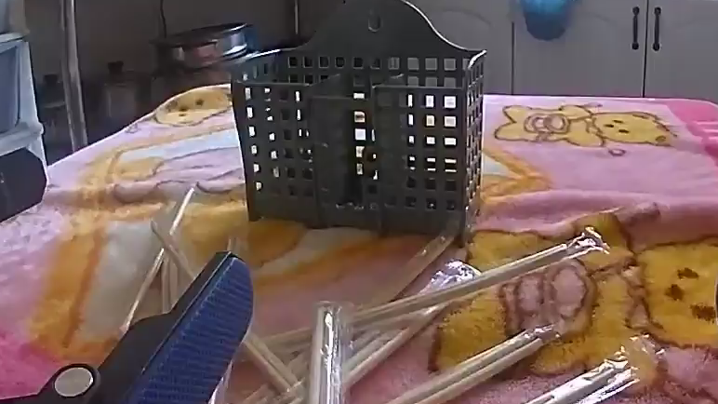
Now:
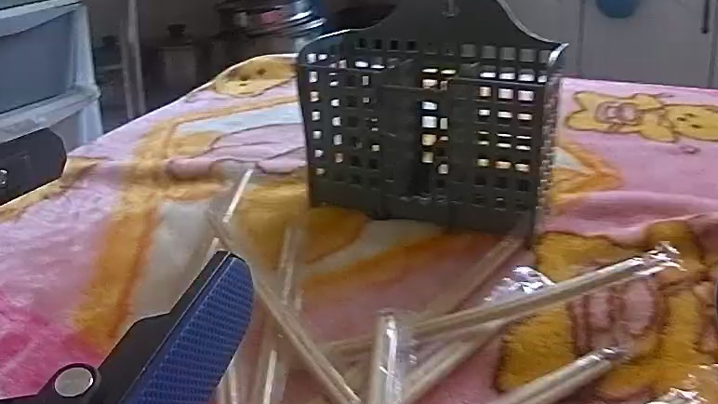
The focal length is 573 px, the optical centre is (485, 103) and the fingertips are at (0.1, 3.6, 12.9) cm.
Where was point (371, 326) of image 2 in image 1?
[311, 318]
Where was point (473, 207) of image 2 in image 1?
[404, 209]
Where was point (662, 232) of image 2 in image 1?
[589, 223]
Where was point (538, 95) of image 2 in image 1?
[462, 100]
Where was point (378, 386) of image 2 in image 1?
[320, 370]
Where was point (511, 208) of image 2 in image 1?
[440, 208]
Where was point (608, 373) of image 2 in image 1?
[541, 350]
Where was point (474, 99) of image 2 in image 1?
[400, 105]
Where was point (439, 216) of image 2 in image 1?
[372, 222]
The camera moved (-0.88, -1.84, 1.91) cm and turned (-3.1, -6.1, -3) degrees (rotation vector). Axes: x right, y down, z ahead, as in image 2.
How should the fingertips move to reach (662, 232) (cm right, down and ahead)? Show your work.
In image 1: (589, 223)
Lens distortion: too large to triangulate
Estimated depth ≈ 36.6 cm
Right of the camera ≈ 11.9 cm
Down from the camera ≈ 8.7 cm
Offset = (right, down, depth) - fingertips = (11.9, 8.7, 36.6) - (0.1, 3.6, 12.9) = (11.8, 5.1, 23.7) cm
Is that point where the fingertips would close? no
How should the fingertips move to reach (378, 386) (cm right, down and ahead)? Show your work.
In image 1: (320, 370)
Lens distortion: noticeable, but triangulation still works here
With the camera's turn undone = (320, 370) rotated by (3.1, 6.1, 3) degrees = (375, 320)
Parallax in y = 320 - 386 = -66 px
Pixels from centre = 320 - 103 = 217 px
Depth = (focal length * move down - pixels from centre * move ahead) / parallax = (573 * (-1.84) - 217 * 1.91) / (-66) = (-1054.32 - 414.47) / (-66) = -1468.79 / (-66) = 22.3 cm
Right of the camera ≈ -4.6 cm
Down from the camera ≈ 12.2 cm
Offset = (right, down, depth) - fingertips = (-4.6, 12.2, 22.3) - (0.1, 3.6, 12.9) = (-4.7, 8.6, 9.4) cm
Is that point where the fingertips would close? no
